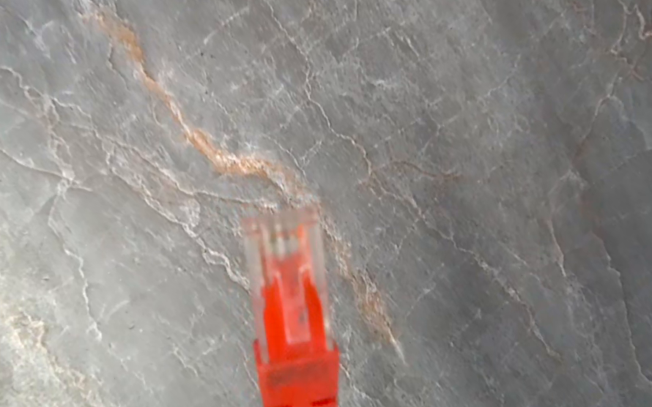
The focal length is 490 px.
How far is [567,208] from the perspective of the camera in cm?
22.0

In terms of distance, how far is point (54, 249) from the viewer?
0.178 m

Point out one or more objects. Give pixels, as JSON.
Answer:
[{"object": "red plug", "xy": [290, 301]}]

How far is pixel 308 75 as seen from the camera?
19.6cm

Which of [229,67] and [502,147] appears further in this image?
[502,147]

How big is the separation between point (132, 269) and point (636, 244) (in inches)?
8.41

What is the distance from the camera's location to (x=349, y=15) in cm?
19.9

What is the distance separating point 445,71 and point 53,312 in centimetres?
17.8

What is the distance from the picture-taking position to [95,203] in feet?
0.594

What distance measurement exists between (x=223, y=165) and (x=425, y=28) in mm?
97

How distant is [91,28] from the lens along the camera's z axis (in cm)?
17.9

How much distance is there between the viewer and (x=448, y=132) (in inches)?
8.20

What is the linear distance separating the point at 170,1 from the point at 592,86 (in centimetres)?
17.8

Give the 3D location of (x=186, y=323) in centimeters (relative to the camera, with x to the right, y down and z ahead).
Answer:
(-5.5, 4.4, 18.9)

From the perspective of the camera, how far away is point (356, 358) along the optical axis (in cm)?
20.3

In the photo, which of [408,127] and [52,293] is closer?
[52,293]

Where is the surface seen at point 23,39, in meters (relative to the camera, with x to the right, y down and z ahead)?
(-0.112, -0.057, 0.174)

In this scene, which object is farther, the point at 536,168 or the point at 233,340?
the point at 536,168
